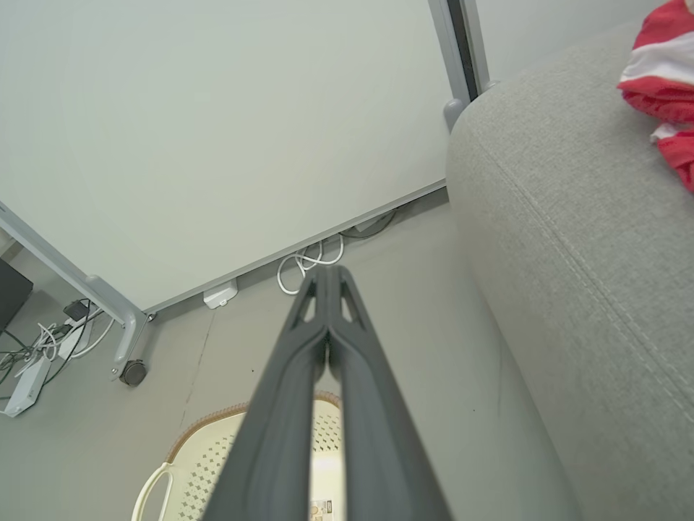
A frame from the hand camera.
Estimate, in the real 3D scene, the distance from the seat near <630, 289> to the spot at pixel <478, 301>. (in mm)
454 mm
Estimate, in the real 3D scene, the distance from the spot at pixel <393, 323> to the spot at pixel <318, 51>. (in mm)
523 mm
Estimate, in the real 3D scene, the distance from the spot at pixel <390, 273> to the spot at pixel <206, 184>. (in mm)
452 mm
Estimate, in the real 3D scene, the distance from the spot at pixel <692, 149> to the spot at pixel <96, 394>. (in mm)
1234 mm
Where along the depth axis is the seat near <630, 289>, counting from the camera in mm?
201 mm
